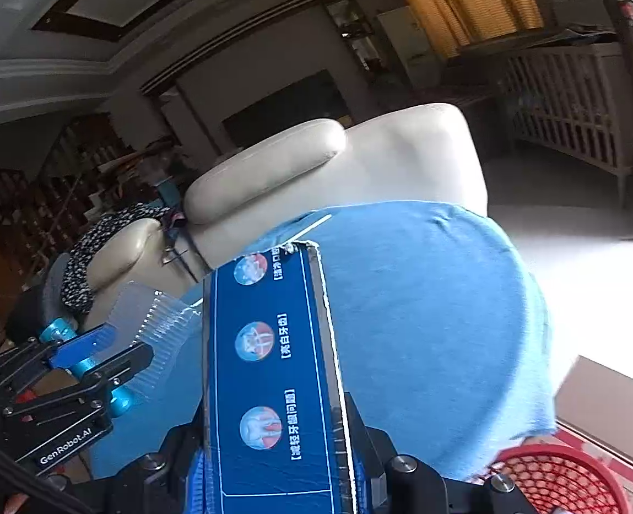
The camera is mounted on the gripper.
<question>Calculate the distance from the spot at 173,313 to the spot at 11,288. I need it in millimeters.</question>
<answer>Around 2449mm.</answer>
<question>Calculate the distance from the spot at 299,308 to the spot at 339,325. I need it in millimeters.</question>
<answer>Around 400mm.</answer>
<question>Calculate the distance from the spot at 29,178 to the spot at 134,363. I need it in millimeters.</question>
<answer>Around 5284mm.</answer>
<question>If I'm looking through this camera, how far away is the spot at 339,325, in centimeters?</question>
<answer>I'd say 49.6cm.</answer>
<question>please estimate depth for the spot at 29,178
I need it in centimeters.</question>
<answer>It's roughly 347.7cm from the lens.</answer>
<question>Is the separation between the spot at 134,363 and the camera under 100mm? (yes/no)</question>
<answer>no</answer>
